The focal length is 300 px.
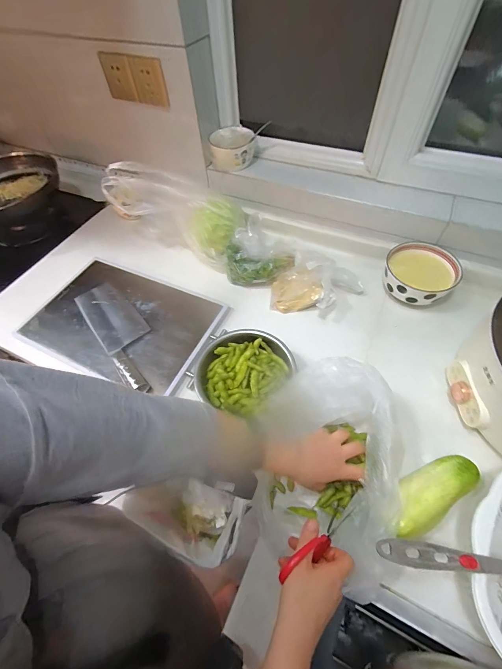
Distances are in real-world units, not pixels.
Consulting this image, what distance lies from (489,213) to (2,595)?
953mm

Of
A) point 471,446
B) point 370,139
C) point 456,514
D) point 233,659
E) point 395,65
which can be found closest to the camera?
point 233,659

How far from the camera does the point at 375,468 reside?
421 mm

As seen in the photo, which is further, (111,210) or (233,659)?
(111,210)

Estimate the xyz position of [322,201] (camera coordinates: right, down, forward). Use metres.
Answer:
(0.177, -0.328, 0.737)

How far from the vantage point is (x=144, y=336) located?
0.65 meters

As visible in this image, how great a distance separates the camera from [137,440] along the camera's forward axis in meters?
0.29

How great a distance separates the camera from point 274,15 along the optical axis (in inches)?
25.87

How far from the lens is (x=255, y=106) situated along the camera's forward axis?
2.488 feet

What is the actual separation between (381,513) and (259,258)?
1.793 ft

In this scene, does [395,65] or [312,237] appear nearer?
[395,65]

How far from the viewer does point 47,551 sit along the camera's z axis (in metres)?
0.34

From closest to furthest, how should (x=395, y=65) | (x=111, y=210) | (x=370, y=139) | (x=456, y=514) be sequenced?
1. (x=456, y=514)
2. (x=395, y=65)
3. (x=370, y=139)
4. (x=111, y=210)

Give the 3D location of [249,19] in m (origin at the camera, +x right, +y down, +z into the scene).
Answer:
(-0.004, -0.672, 0.635)

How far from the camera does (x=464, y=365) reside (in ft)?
1.74

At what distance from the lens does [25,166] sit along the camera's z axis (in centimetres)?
94.1

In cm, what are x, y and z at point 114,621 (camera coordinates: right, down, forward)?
(-15.8, 33.4, 34.6)

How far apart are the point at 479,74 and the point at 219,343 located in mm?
1653

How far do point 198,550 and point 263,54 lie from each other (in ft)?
3.52

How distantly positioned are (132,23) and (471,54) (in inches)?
54.29

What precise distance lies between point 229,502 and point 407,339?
531 mm

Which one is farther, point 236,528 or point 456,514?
point 236,528

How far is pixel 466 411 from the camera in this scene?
50.7cm
